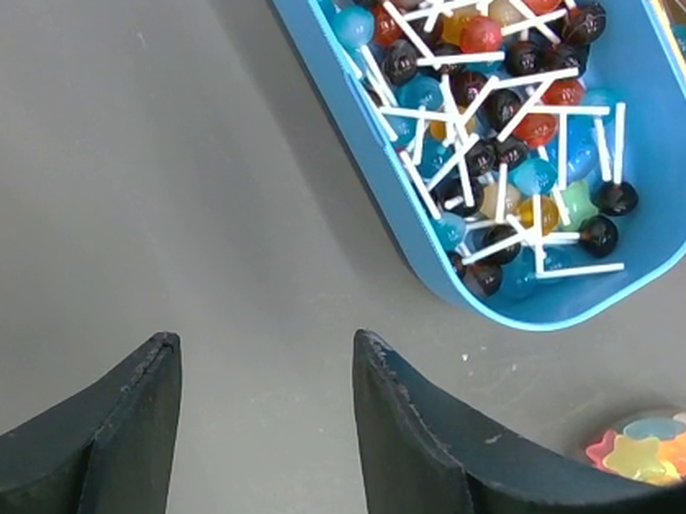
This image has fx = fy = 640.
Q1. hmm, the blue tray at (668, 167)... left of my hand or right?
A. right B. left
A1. A. right

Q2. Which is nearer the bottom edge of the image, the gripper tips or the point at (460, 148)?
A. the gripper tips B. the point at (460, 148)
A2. A. the gripper tips

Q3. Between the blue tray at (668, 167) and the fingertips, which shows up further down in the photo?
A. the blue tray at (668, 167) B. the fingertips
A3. B. the fingertips

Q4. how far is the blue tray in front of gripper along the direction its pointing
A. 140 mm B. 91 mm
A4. B. 91 mm

